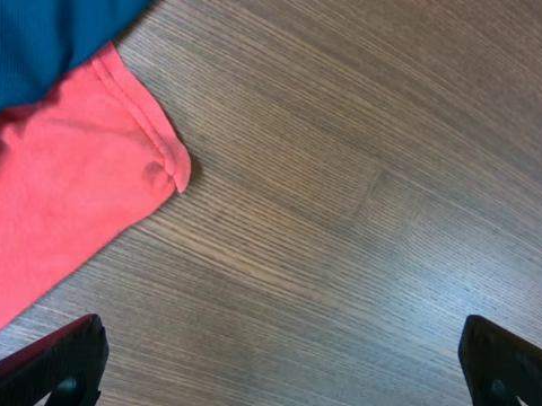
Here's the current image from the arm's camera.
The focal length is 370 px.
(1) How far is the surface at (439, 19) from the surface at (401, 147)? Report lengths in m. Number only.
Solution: 0.086
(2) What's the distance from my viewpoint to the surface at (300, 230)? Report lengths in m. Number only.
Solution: 0.222
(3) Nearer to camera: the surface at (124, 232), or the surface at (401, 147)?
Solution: surface at (124, 232)
